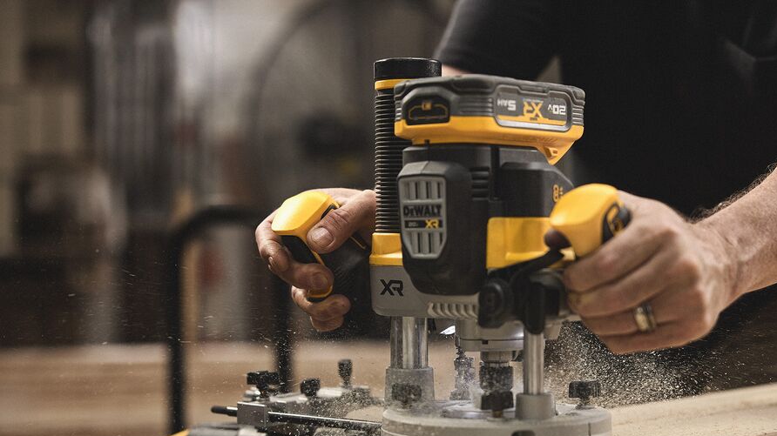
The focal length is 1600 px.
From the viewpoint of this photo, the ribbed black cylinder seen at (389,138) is 1.23 m away.
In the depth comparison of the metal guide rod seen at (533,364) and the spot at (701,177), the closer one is the metal guide rod seen at (533,364).
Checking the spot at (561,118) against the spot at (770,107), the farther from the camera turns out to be the spot at (770,107).
